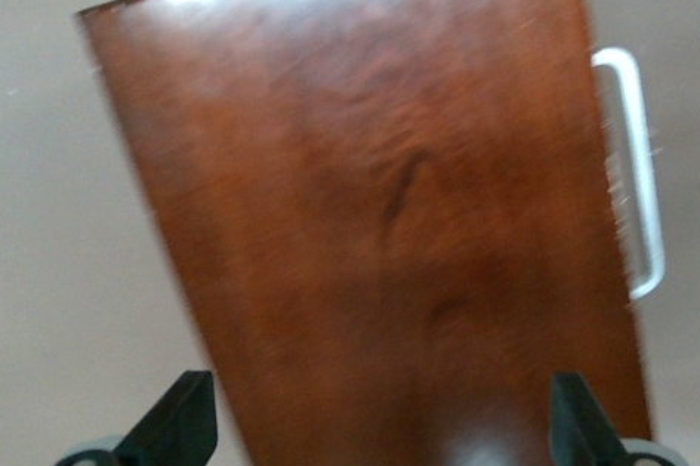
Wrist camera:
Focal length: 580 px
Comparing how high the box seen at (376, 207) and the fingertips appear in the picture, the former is higher.
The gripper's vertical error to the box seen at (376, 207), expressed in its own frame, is 43 mm up.
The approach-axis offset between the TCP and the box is 159 mm.
